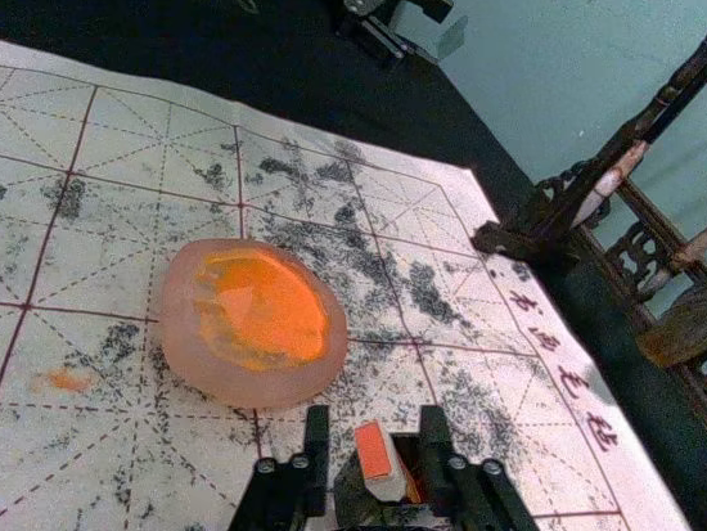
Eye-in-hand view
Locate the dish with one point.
(188,373)
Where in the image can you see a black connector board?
not in view
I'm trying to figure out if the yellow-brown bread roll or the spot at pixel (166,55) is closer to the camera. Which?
no yellow-brown bread roll in view
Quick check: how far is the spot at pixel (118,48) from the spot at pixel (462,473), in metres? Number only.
0.421
